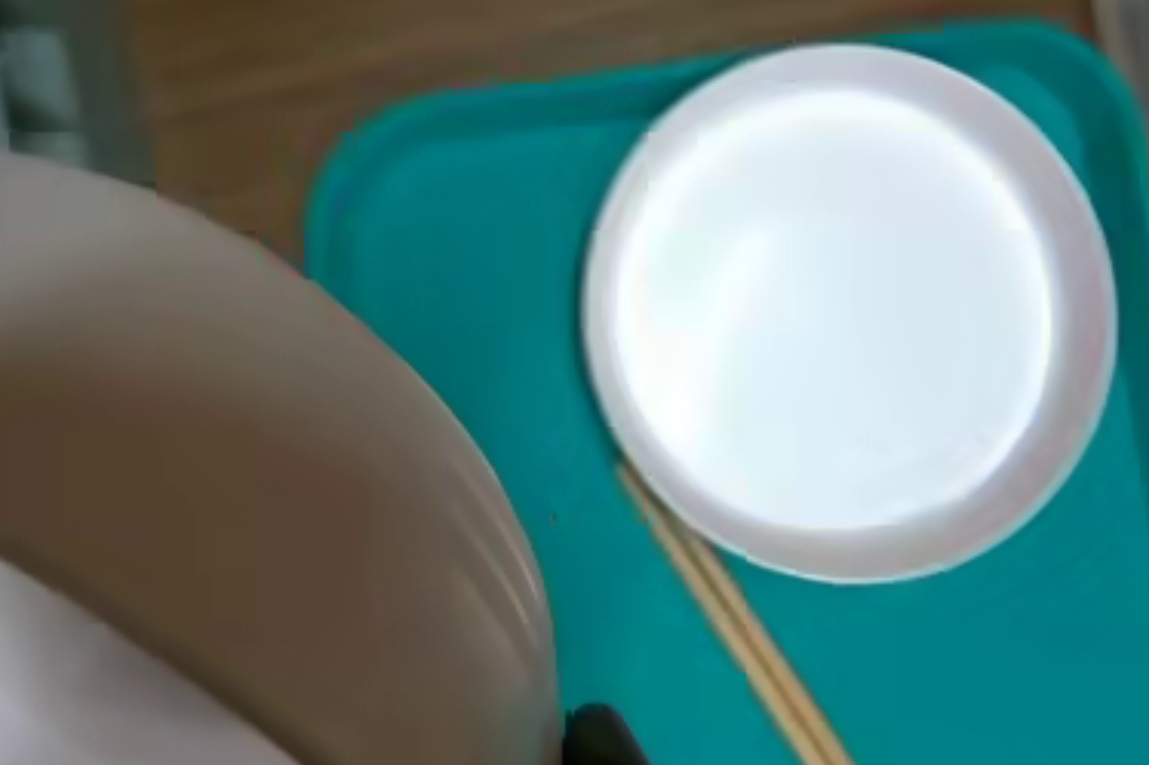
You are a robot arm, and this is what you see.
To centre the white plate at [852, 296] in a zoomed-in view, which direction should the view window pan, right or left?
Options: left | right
right
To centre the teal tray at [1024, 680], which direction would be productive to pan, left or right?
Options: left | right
right
